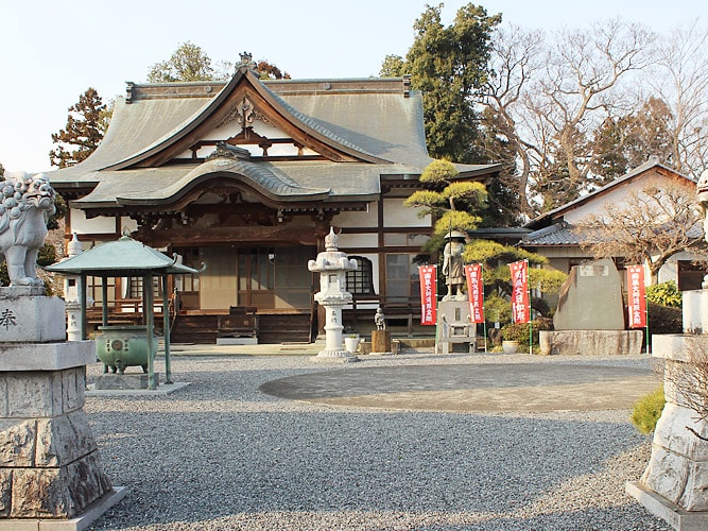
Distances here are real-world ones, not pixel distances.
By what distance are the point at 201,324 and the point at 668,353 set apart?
16267 mm

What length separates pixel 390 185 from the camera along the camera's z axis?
20.8m

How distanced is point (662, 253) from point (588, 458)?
15201 millimetres

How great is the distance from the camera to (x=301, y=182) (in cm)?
2077

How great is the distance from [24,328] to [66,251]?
19.8m

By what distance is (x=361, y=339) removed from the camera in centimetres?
1798

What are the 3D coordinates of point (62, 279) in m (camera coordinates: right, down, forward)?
(-9.89, 0.48, 25.09)

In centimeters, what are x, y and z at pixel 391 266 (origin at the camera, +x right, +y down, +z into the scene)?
(105, 1, 2087)

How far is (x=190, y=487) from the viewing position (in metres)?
4.99

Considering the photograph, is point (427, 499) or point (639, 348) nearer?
point (427, 499)

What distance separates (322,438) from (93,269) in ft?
15.5

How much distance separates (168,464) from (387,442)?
187 cm

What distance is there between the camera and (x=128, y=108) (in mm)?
26742

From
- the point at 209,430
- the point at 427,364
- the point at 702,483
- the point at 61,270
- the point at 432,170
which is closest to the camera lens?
the point at 702,483

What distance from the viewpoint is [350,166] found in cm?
2166

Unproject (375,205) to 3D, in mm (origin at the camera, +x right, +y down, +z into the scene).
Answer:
(608, -1719, 21201)

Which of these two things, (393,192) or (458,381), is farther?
(393,192)

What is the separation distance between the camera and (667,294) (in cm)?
1857

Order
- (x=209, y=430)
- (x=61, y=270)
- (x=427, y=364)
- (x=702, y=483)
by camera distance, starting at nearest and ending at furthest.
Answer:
(x=702, y=483)
(x=209, y=430)
(x=61, y=270)
(x=427, y=364)

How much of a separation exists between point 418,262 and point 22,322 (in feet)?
56.7

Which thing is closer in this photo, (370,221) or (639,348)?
(639,348)

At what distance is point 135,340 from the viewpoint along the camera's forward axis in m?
10.2

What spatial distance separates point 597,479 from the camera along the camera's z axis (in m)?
5.06
